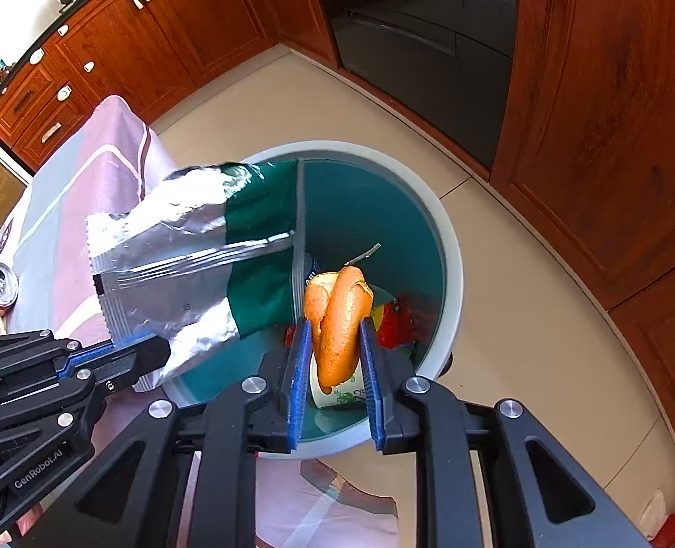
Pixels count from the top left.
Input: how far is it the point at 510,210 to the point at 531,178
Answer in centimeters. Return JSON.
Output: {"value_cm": 17.8}
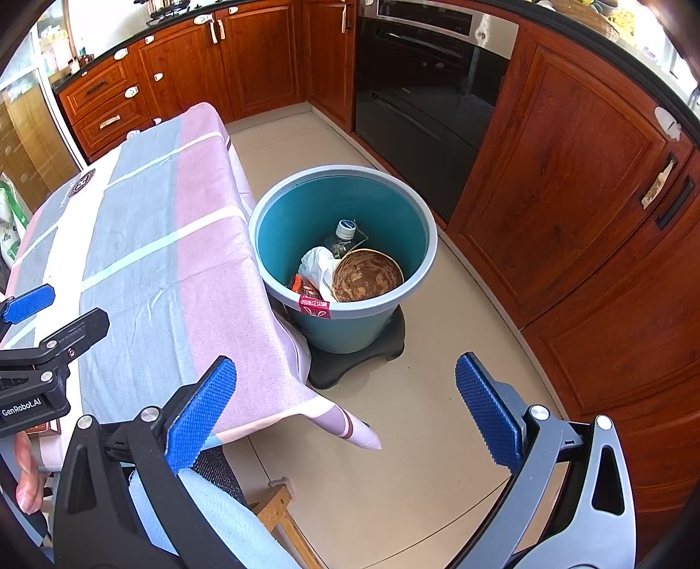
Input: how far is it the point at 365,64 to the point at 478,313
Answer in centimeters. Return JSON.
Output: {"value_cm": 89.7}
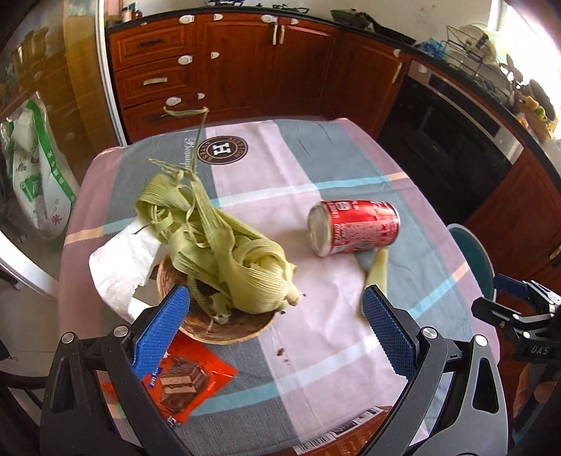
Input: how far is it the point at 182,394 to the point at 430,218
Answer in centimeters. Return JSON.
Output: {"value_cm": 41.2}
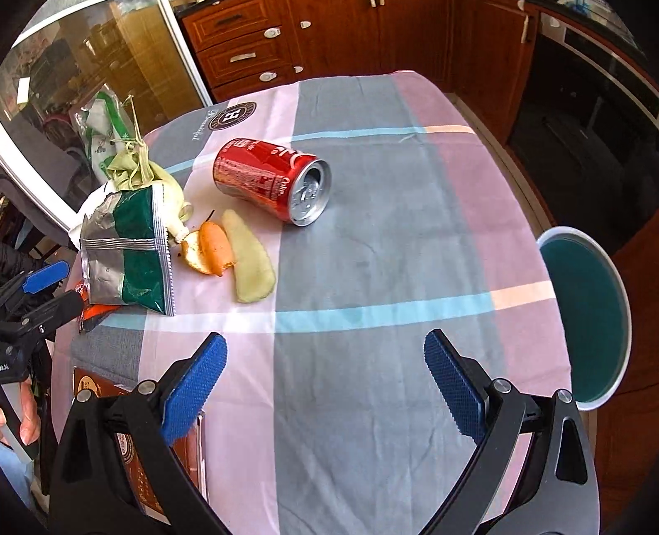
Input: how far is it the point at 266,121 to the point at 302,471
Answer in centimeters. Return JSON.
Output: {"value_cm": 38.1}
